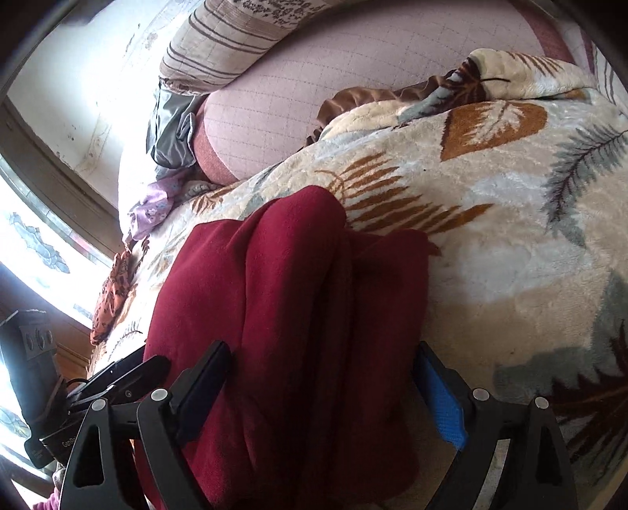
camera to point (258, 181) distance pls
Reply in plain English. The depth is 0.363 m.
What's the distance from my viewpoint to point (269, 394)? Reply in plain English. I'd say 0.087 m.
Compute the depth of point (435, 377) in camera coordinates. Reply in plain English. 0.082 m or so.
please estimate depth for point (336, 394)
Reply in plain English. About 0.095 m from the camera.
